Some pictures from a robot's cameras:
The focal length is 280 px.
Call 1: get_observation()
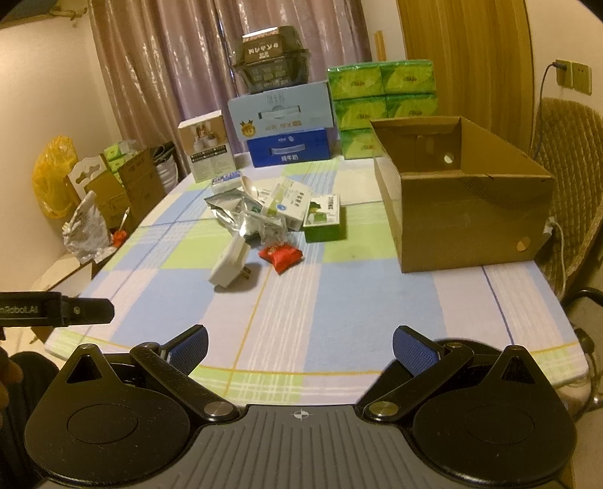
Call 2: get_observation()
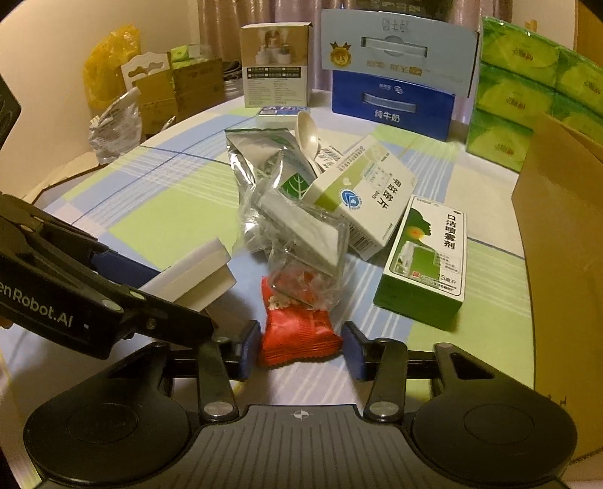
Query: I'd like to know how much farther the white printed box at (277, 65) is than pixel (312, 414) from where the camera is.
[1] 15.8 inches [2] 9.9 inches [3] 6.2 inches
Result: [1]
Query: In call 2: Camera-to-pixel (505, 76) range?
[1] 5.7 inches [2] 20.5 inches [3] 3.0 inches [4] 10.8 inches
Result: [4]
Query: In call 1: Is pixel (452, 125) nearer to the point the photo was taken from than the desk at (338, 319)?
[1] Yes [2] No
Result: [2]
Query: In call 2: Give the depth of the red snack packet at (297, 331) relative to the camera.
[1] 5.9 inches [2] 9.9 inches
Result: [1]
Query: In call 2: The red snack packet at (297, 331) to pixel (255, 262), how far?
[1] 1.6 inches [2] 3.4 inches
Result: [2]
